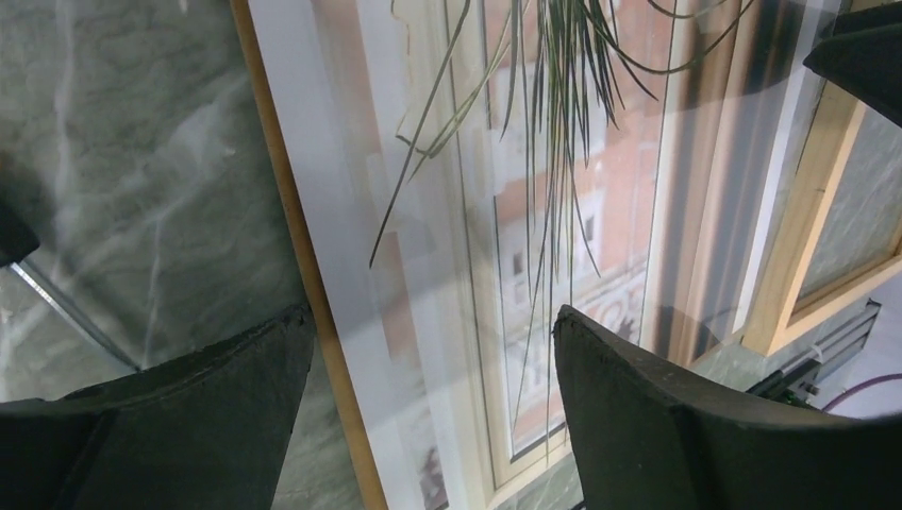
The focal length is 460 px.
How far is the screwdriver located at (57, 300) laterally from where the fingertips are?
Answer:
I'd say 0.088 metres left.
